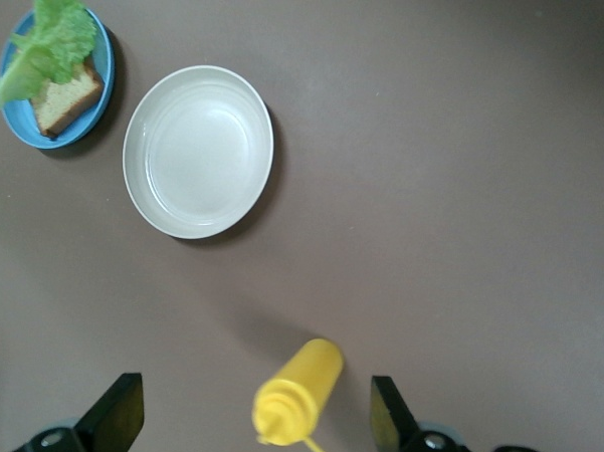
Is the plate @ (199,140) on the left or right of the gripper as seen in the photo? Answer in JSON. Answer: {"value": "left"}
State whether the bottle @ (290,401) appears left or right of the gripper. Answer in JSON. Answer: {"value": "right"}
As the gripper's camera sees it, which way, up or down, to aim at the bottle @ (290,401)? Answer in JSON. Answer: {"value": "down"}
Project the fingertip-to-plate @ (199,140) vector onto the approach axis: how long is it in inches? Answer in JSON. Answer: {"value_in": 12.6}
